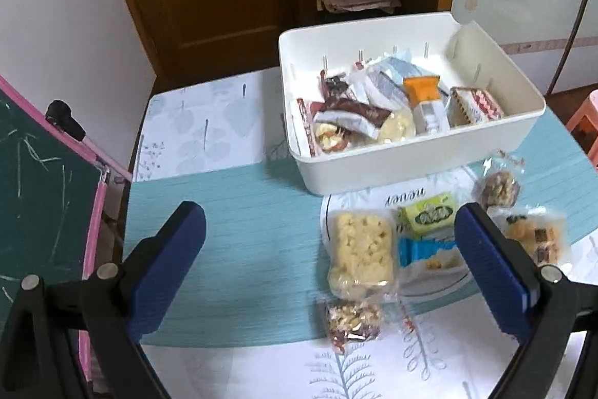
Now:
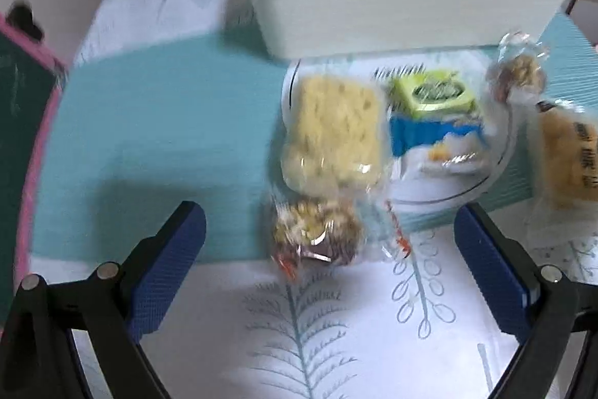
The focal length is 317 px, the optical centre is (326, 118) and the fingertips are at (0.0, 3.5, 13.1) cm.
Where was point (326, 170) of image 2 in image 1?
[359, 285]
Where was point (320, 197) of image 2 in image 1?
[356, 301]
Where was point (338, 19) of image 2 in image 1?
[359, 171]
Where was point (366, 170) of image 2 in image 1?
[384, 284]
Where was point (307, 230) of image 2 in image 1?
[349, 322]
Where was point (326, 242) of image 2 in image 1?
[361, 328]
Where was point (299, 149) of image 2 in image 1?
[340, 271]
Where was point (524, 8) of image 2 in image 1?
[503, 134]
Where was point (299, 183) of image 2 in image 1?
[342, 294]
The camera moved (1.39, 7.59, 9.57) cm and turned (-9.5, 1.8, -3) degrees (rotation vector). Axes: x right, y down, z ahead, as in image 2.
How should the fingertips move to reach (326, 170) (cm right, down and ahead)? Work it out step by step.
Match in image 1: (359, 285)
Lens distortion: too large to triangulate
Depth ≈ 17.5 cm
Right of the camera = (x - centre x) * depth / focal length = (326 - 326) * 17.5 / 317 = 0.0 cm
Down from the camera = (y - centre y) * depth / focal length = (170 - 118) * 17.5 / 317 = 2.9 cm
Offset = (right, down, depth) - fingertips = (0.0, 2.9, 17.5) - (0.0, 3.5, 13.1) = (0.0, -0.6, 4.4) cm
Between the fingers? no
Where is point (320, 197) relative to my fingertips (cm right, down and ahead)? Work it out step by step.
Match in image 1: (356, 301)
Lens distortion: too large to triangulate
Depth ≈ 17.3 cm
Right of the camera = (x - centre x) * depth / focal length = (320 - 326) * 17.3 / 317 = -0.3 cm
Down from the camera = (y - centre y) * depth / focal length = (197 - 118) * 17.3 / 317 = 4.3 cm
Offset = (right, down, depth) - fingertips = (-0.3, 4.3, 17.3) - (0.0, 3.5, 13.1) = (-0.3, 0.8, 4.2) cm
Between the fingers? no
